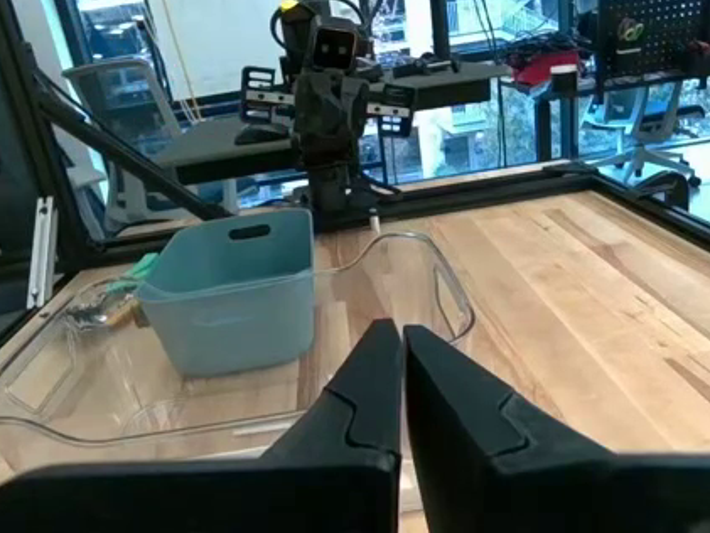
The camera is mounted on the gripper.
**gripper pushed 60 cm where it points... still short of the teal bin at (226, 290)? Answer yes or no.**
no

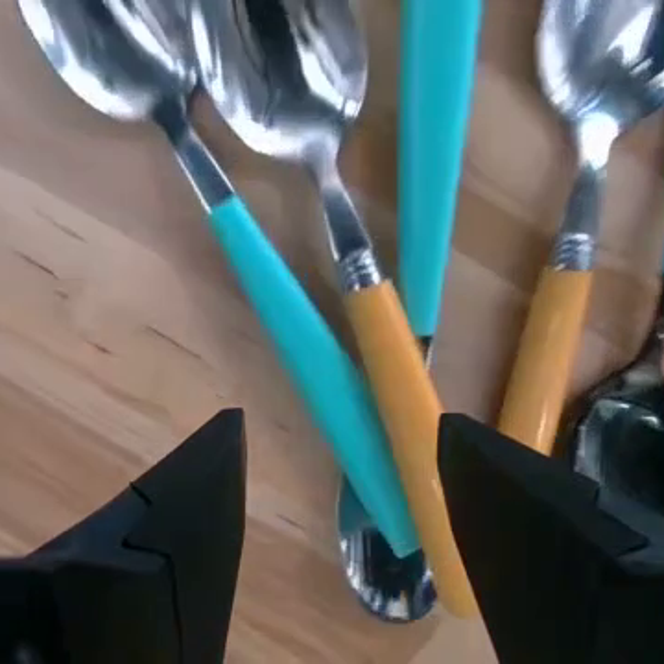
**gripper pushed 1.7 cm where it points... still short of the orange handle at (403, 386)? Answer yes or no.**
yes

